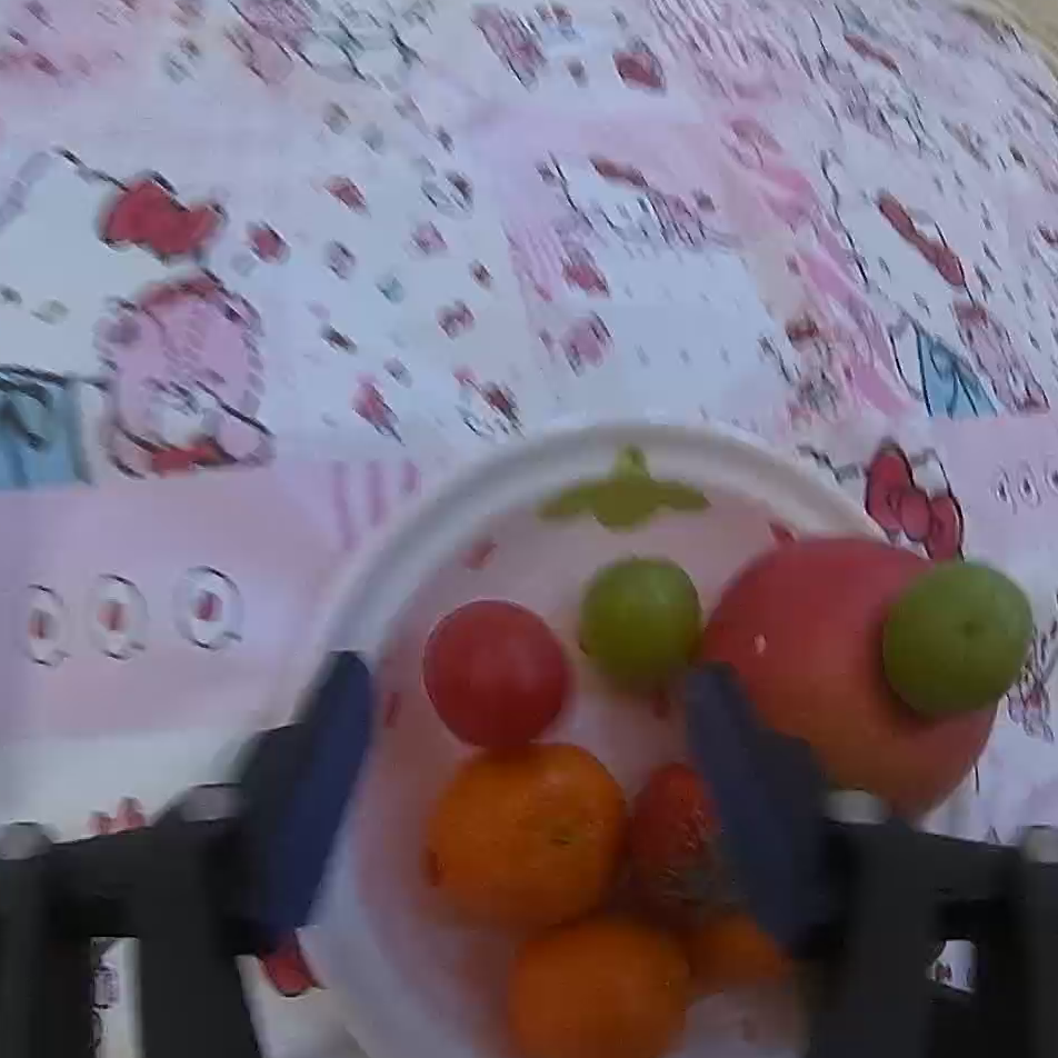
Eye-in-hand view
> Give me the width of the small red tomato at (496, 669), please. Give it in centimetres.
The small red tomato at (496, 669) is roughly 2.8 centimetres across.
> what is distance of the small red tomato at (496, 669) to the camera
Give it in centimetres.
The small red tomato at (496, 669) sits 12.6 centimetres from the camera.
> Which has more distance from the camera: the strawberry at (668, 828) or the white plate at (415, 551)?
For the white plate at (415, 551) versus the strawberry at (668, 828), the deeper object is the white plate.
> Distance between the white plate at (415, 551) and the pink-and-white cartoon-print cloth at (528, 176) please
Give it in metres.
A string stretched from the white plate at (415, 551) to the pink-and-white cartoon-print cloth at (528, 176) would measure 0.148 metres.
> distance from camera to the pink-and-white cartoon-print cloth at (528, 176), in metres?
The pink-and-white cartoon-print cloth at (528, 176) sits 0.226 metres from the camera.
